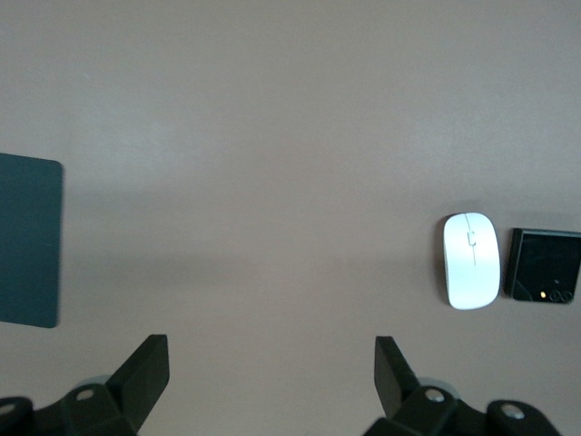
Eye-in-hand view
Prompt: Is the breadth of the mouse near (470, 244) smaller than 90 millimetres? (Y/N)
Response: Y

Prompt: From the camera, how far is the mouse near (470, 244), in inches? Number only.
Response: 14.9

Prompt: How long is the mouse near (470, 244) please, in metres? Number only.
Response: 0.107

